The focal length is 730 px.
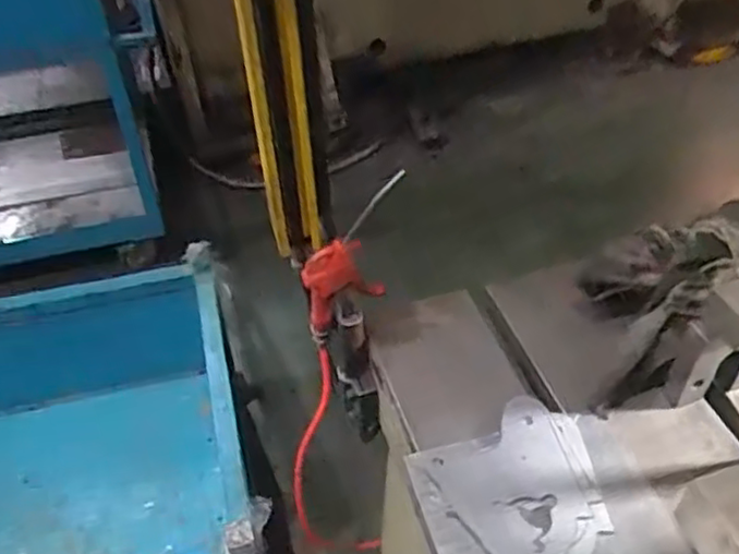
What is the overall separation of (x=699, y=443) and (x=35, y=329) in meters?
1.45

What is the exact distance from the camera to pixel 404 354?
2.529 feet

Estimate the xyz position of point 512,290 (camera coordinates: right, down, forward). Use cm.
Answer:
(16.7, 1.6, 85.1)

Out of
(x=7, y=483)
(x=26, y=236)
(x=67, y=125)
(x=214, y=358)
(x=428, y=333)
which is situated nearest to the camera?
(x=428, y=333)

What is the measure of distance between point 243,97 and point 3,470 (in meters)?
1.67

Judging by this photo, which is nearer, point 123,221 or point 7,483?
point 7,483

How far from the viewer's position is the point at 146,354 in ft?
5.61

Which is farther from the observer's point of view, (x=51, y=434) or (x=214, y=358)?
(x=51, y=434)

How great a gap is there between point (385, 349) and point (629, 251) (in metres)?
0.30

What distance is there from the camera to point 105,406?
5.646ft

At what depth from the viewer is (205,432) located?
170.7 centimetres

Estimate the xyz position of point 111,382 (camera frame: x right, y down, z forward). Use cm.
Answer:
(-61.0, 24.9, 171.8)

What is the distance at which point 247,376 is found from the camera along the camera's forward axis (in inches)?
73.40

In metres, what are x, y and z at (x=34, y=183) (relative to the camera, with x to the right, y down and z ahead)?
(-1.103, -0.306, 2.404)

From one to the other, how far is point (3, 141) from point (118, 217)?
22.01 inches

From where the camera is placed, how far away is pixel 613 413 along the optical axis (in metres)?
0.71

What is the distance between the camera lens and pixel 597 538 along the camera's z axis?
1.989 feet

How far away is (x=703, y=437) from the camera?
681 mm

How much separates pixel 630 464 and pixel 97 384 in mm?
1377

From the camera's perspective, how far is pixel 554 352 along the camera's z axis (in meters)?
0.81

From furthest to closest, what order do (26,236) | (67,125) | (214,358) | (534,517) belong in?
1. (67,125)
2. (26,236)
3. (214,358)
4. (534,517)

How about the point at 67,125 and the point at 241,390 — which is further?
the point at 67,125

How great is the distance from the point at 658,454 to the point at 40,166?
2316 millimetres
